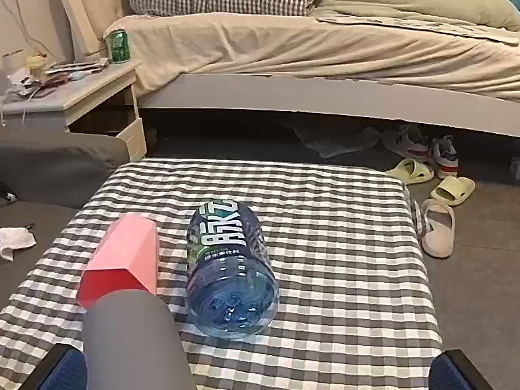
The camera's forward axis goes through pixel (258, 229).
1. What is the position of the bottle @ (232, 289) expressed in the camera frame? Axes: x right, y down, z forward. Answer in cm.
-2.0, 4.3, 29.8
